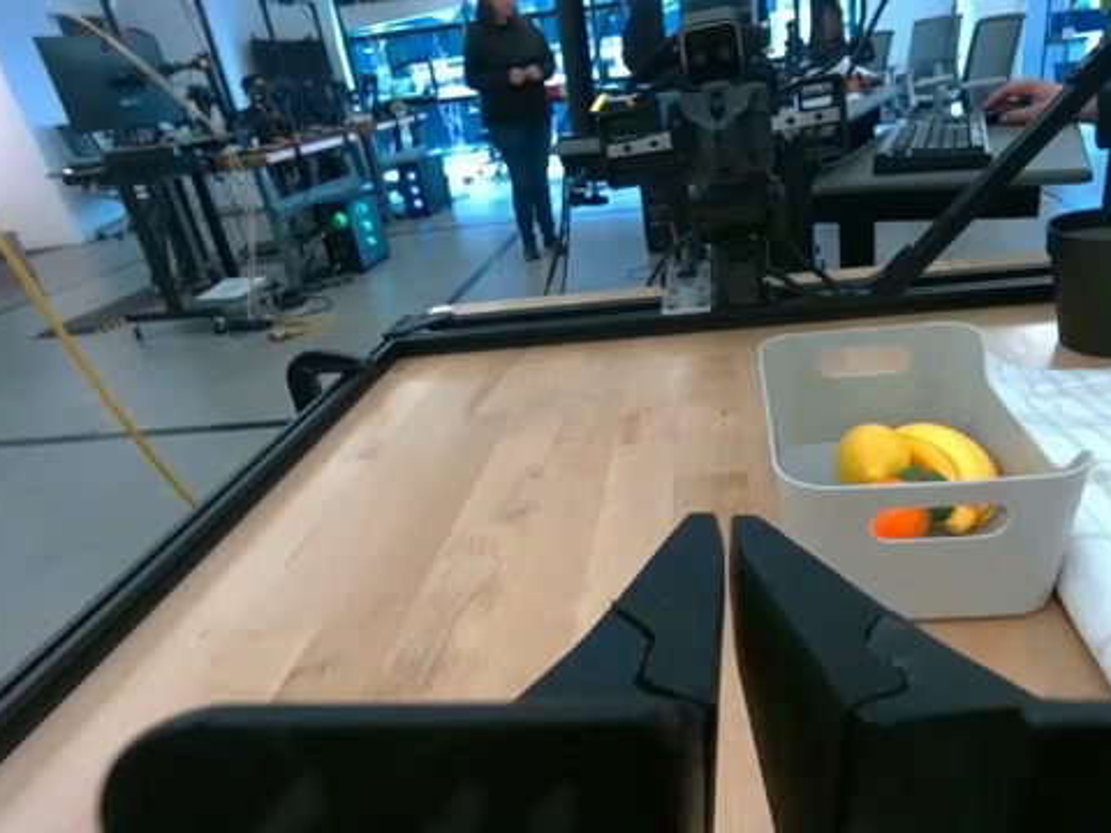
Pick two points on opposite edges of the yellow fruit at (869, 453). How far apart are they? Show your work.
True size: about 4.0 cm
Edge pixels: (836, 453), (906, 453)
Apparent size = 906 - 836 = 70 px
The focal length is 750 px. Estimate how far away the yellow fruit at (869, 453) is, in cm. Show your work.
Distance from the camera = focal length * true size / apparent size = 750 * 4.0 / 70 = 42.9 cm
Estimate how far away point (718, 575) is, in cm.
8.5
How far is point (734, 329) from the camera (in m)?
0.76
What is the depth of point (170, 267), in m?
4.63
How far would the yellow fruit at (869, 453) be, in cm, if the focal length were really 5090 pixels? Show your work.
Distance from the camera = focal length * true size / apparent size = 5090 * 4.0 / 70 = 290.9 cm
